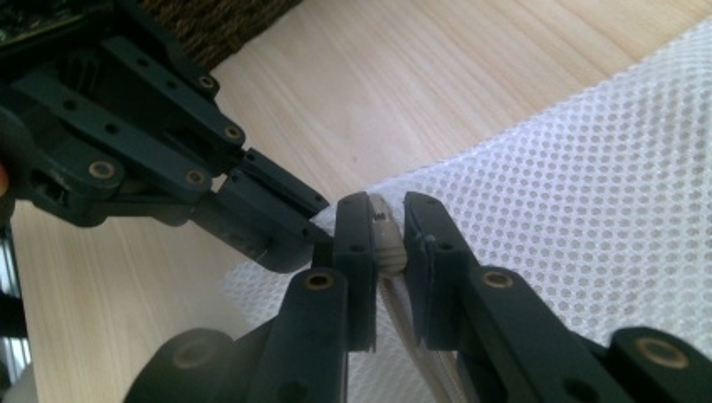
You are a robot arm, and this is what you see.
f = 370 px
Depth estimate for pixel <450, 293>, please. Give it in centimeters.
approximately 8 centimeters
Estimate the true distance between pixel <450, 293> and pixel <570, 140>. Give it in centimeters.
approximately 13 centimeters
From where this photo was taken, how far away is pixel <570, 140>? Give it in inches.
approximately 6 inches
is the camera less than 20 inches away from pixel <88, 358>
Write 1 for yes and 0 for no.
1
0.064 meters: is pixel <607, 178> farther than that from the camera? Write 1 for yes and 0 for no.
1
